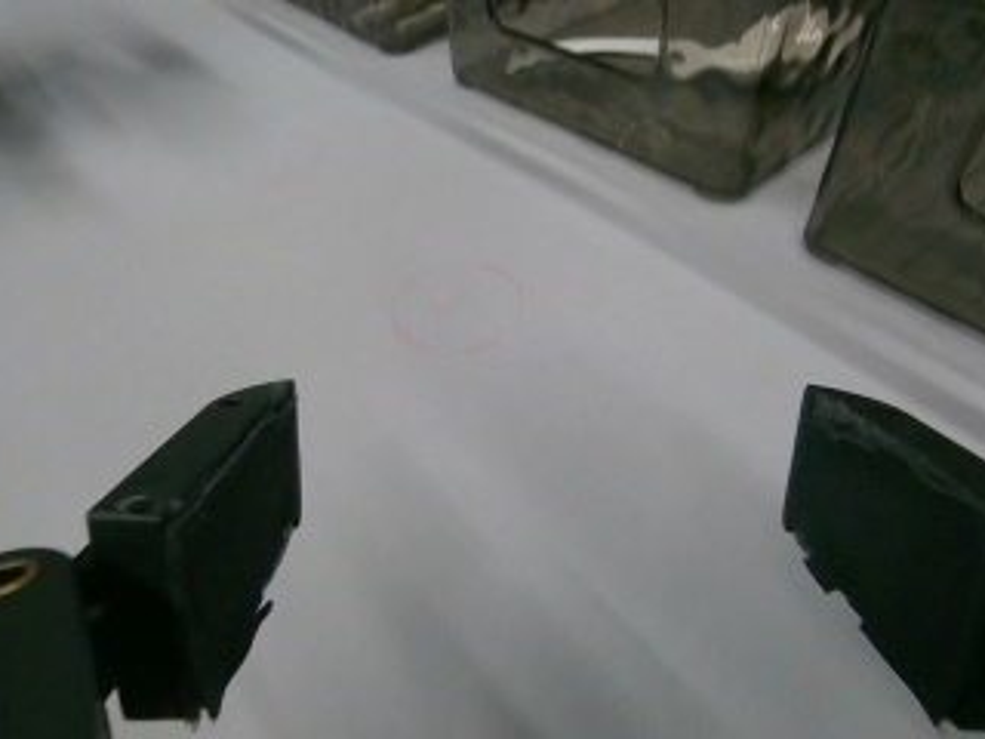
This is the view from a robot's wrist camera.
A grasp on the faint red circle at pixel [457, 306] requires a jaw opening of about 3.7 cm.
In camera coordinates, the faint red circle at pixel [457, 306] has a depth of 19.8 cm.
